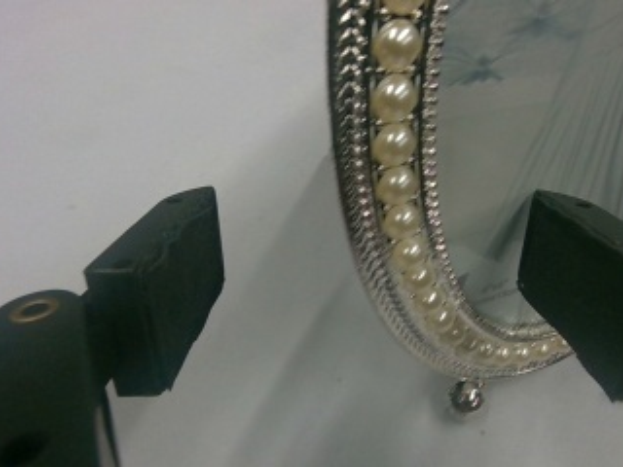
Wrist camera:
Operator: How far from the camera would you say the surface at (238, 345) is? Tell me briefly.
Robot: The distance from the camera to the surface at (238, 345) is 139 millimetres.
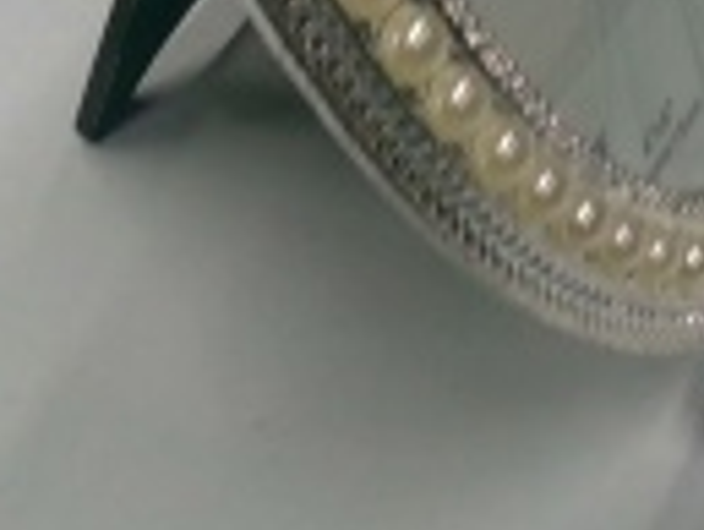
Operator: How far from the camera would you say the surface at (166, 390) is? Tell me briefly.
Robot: The distance from the camera to the surface at (166, 390) is 183 millimetres.
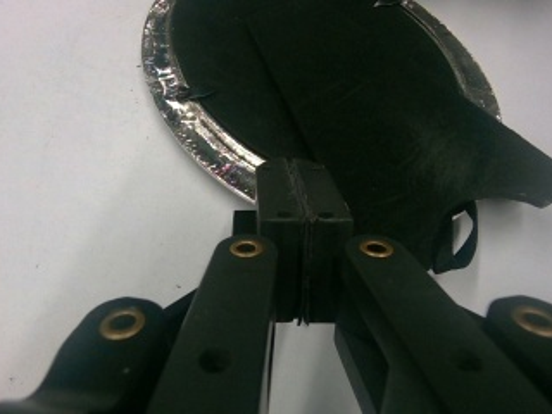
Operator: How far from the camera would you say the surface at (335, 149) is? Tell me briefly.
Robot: The distance from the camera to the surface at (335, 149) is 126 millimetres.
